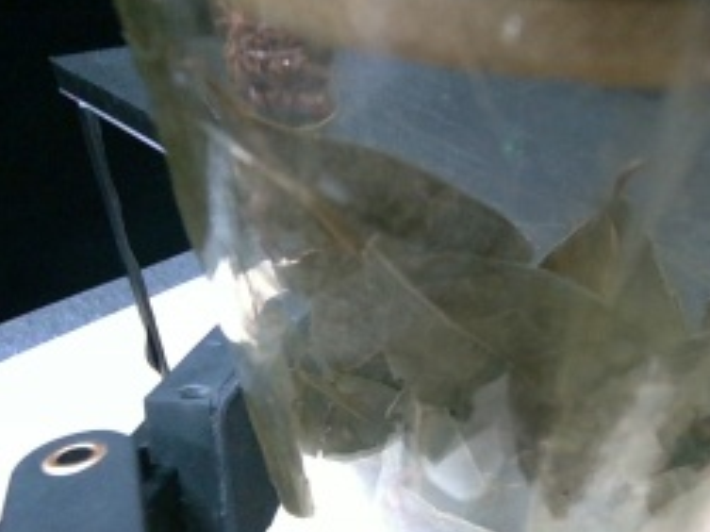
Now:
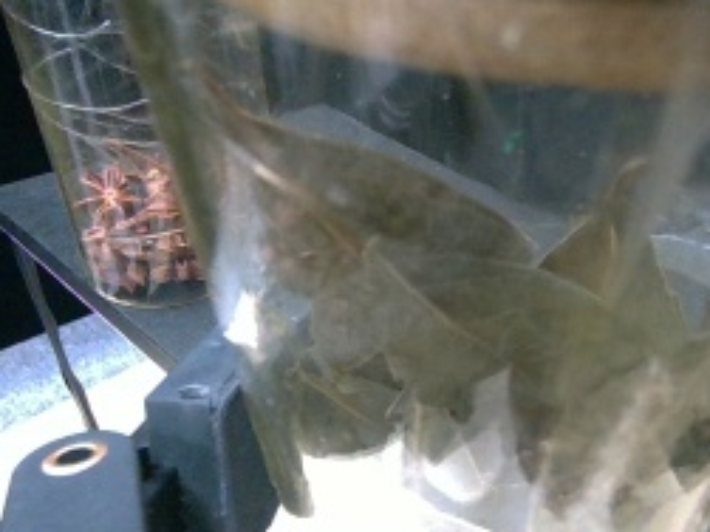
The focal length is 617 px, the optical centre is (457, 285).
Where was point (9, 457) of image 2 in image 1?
[61, 361]
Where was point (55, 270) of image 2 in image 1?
[127, 121]
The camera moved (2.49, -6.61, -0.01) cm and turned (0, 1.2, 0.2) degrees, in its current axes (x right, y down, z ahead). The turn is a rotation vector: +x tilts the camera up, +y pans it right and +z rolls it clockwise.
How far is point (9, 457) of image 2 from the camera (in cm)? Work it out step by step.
Match in image 1: (61, 361)
Lens distortion: small
Without the rotation = (61, 361) rotated by (0, -1.2, -0.2) degrees = (43, 363)
Parallax in y = 363 - 457 = -94 px
Pixels from centre = 363 - 285 = 78 px
Depth = (focal length * move down - pixels from centre * move ahead) / parallax = (617 * (-6.61) - 78 * (-0.01)) / (-94) = (-4078.37 - (-0.78)) / (-94) = -4077.59 / (-94) = 43.4 cm
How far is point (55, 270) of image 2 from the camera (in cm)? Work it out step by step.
Match in image 1: (127, 121)
Lens distortion: small
Without the rotation = (127, 121) rotated by (0, -1.2, -0.2) degrees = (110, 120)
Parallax in y = 120 - 270 = -150 px
Pixels from centre = 120 - 285 = -165 px
Depth = (focal length * move down - pixels from centre * move ahead) / parallax = (617 * (-6.61) - (-165) * (-0.01)) / (-150) = (-4078.37 - 1.65) / (-150) = -4080.02 / (-150) = 27.2 cm
